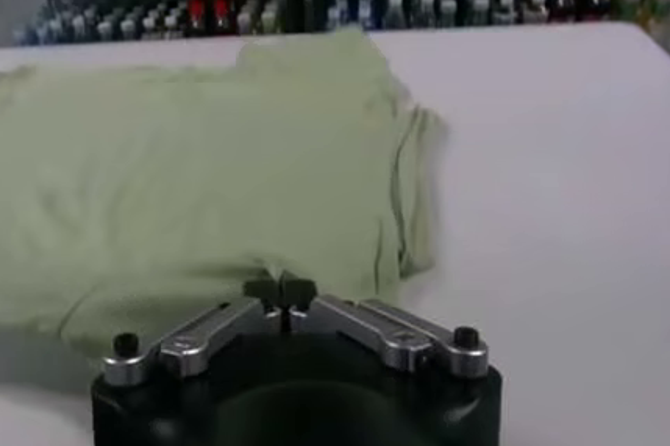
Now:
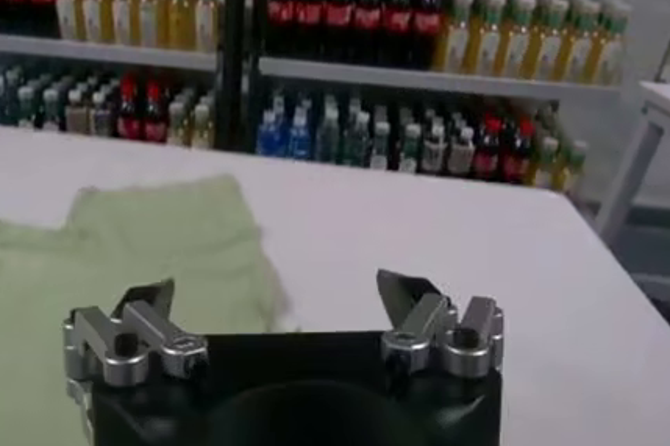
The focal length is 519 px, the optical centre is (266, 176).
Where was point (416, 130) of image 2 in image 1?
[484, 3]
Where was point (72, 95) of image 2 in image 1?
[146, 23]
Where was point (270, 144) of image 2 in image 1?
hidden
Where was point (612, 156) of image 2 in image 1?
out of view
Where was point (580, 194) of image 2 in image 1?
[668, 45]
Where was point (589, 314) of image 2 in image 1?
[653, 115]
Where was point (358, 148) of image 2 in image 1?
hidden
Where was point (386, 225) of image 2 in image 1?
[458, 71]
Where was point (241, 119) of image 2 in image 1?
[306, 24]
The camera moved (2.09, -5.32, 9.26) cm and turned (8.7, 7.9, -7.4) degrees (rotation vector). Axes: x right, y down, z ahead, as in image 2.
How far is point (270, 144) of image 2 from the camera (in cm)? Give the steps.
Same point in image 1: hidden, so can't triangulate
Depth ~ 138.1 cm
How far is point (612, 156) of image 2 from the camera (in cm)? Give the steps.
Same point in image 1: out of view, so can't triangulate
Depth ~ 132.9 cm
